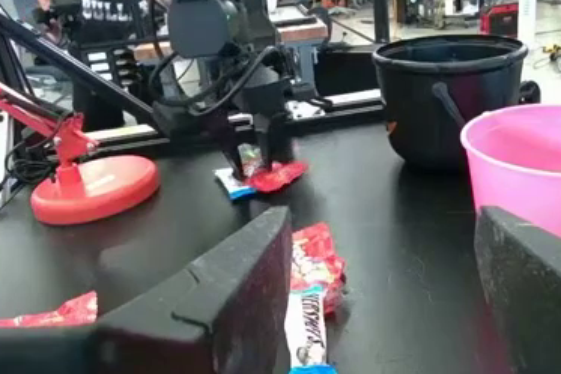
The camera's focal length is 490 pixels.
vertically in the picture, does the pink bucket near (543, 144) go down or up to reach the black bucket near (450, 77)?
Up

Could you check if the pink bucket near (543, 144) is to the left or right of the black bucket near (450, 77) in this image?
Right

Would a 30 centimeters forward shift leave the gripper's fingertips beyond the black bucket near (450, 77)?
No

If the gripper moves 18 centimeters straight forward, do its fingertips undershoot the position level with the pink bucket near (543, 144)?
Yes

